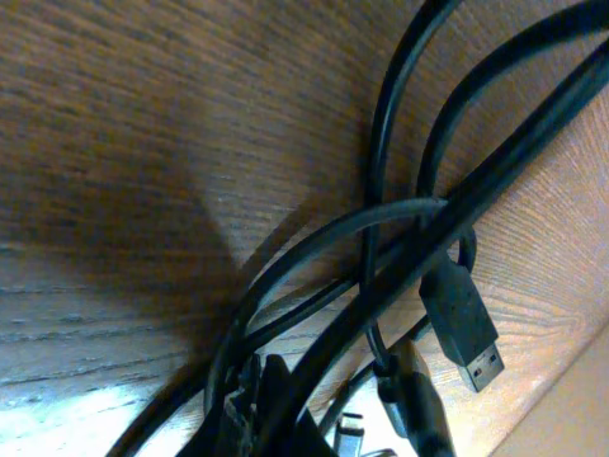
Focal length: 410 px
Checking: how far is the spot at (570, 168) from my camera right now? 16.4 centimeters
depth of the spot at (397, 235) 10.5 centimeters
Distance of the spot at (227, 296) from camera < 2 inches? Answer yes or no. No
